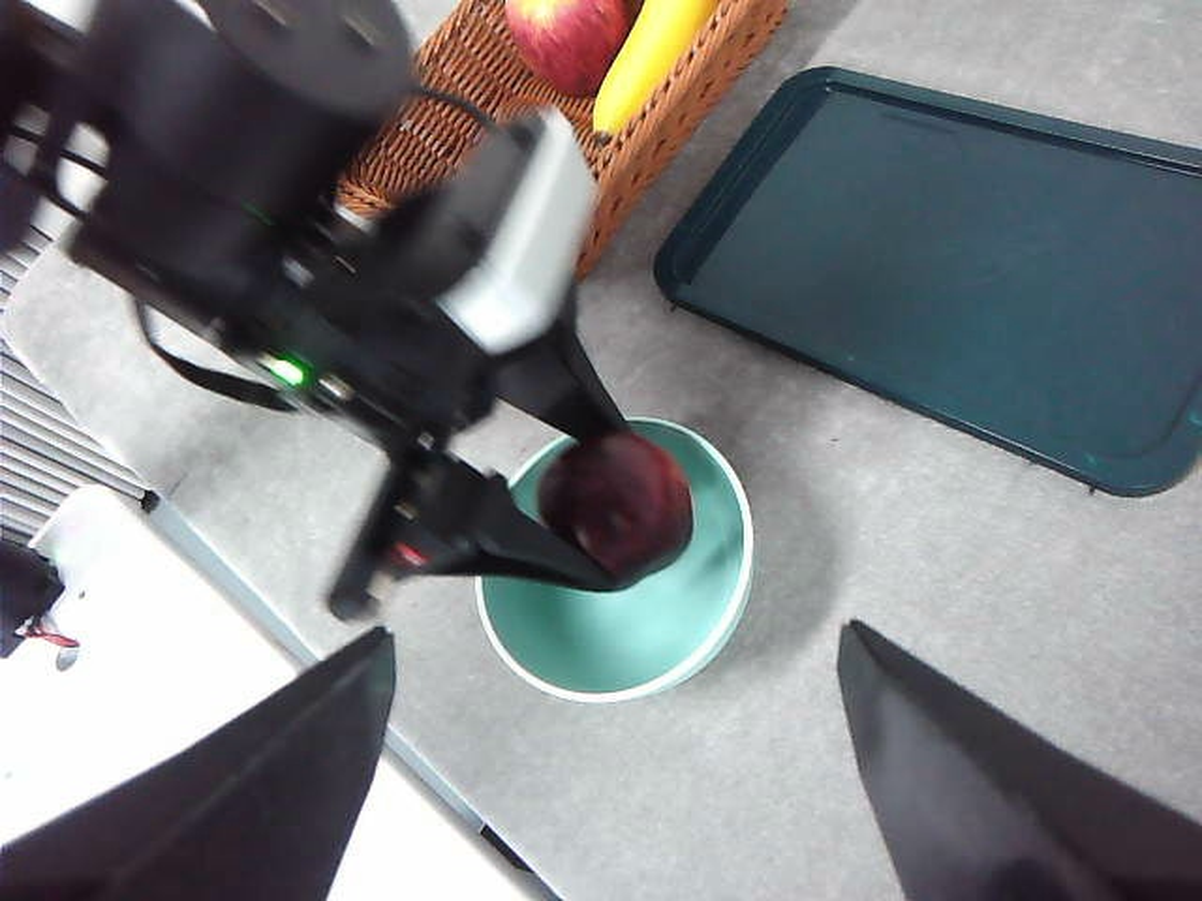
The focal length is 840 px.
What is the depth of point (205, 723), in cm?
44.5
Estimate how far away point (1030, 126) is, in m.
0.41
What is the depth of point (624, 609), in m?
0.39
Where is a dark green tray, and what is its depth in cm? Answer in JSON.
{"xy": [940, 263], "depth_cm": 40.2}
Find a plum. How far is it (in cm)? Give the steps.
Position in the image: (618, 503)
Endpoints: (562, 454), (682, 547)
Size in the image = √((682 - 562)² + (547 - 454)²) = 152 px
True size ≈ 5.2 cm
Distance = focal length × true size / size in the image = 840 × 5.2 / 152 = 28.7 cm
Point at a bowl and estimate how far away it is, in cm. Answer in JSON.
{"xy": [620, 629], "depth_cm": 38.3}
